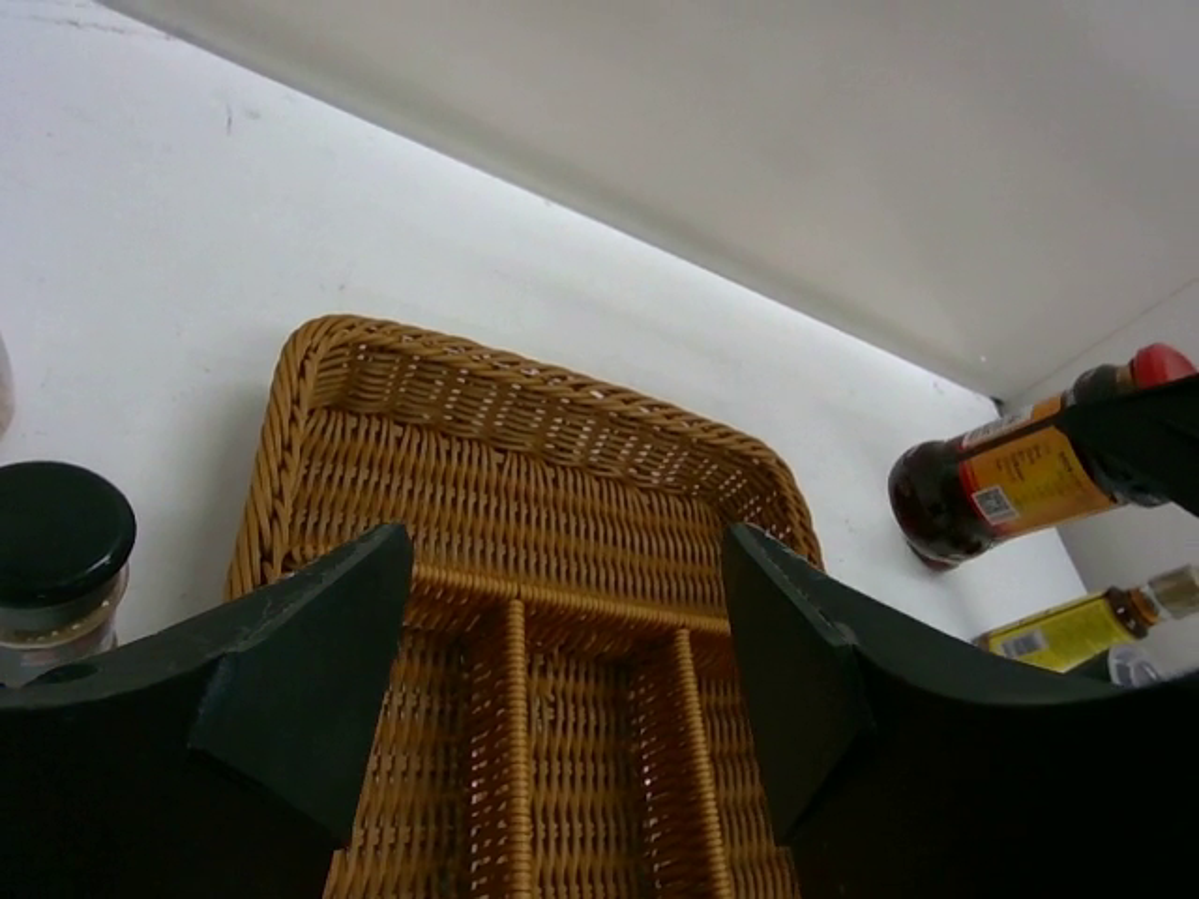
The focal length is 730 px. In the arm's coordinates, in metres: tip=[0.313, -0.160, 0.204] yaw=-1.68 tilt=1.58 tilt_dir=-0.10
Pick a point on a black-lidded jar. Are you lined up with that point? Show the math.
Black-lidded jar: at (68, 529)
Where the gripper would land if lowered vertically: (318, 778)
Gap right in the image ≈ -0.096 m
Gap up in the image ≈ 0.023 m
Image right, in the arm's axes = (cos(yaw), sin(yaw)) = (cos(-1.68), sin(-1.68)) = (-0.109, -0.994)
Image up, in the arm's axes = (-sin(yaw), cos(yaw)) = (0.994, -0.109)
Move = gap right * image right + gap up * image up = -0.096 * (-0.109, -0.994) + 0.023 * (0.994, -0.109) = (0.033, 0.093) m
New position = tip + move = (0.313, -0.160) + (0.033, 0.093) = (0.346, -0.067) m
Distance to move = sqrt(0.033^2 + 0.093^2) = 0.099 m
Lined up (within 0.02 m)? 0.099 >= 0.02, so no
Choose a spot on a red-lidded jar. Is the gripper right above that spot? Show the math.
Red-lidded jar: at (1008, 478)
Where the gripper would land if lowered vertically: (318, 778)
Gap right in the image ≈ 0.239 m
Gap up in the image ≈ 0.123 m
Image right, in the arm's axes = (cos(yaw), sin(yaw)) = (cos(-1.68), sin(-1.68)) = (-0.109, -0.994)
Image up, in the arm's axes = (-sin(yaw), cos(yaw)) = (0.994, -0.109)
Move = gap right * image right + gap up * image up = 0.239 * (-0.109, -0.994) + 0.123 * (0.994, -0.109) = (0.096, -0.251) m
New position = tip + move = (0.313, -0.160) + (0.096, -0.251) = (0.409, -0.411) m
Distance to move = sqrt(0.096^2 + (-0.251)^2) = 0.269 m
Lined up (within 0.02 m)? 0.269 >= 0.02, so no
